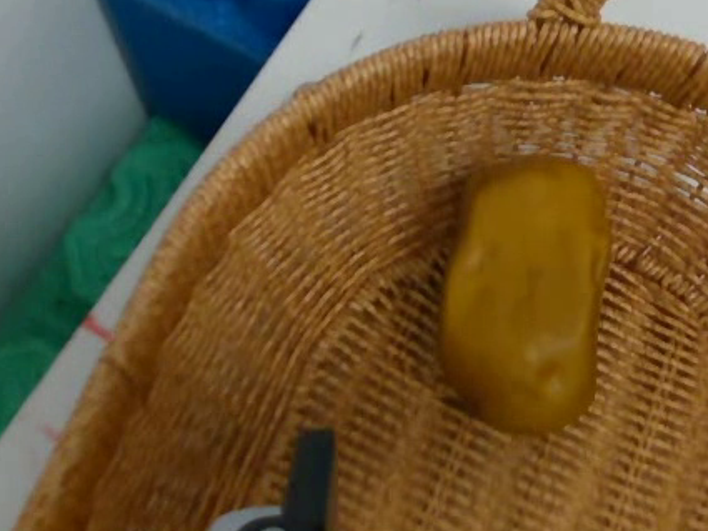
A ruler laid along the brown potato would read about 9.2 centimeters.
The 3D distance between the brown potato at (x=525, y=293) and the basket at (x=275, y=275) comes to 8.8 centimeters.
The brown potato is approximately 4.9 centimeters in width.
